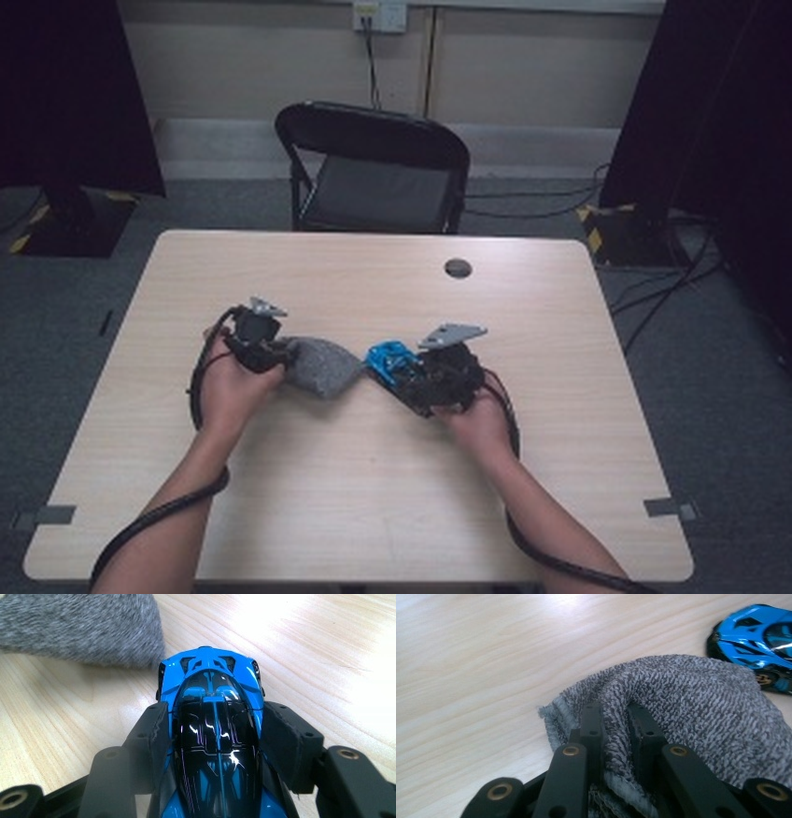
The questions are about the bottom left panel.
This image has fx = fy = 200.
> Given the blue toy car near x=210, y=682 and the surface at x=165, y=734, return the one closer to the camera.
surface at x=165, y=734
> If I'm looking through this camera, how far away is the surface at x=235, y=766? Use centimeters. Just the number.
9.1
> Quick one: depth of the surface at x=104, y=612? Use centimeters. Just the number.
13.1
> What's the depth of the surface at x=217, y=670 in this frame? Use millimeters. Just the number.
133
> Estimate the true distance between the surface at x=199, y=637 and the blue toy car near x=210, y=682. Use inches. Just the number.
3.0
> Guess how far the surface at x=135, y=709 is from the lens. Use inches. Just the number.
5.7
